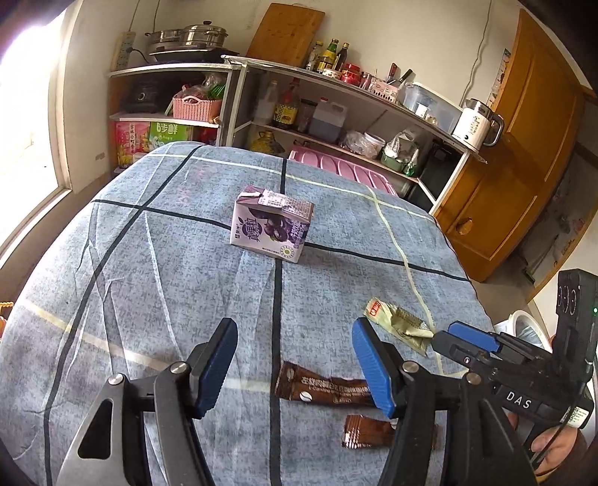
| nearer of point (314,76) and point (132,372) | point (132,372) |
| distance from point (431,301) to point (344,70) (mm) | 1205 |
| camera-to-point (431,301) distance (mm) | 244 |
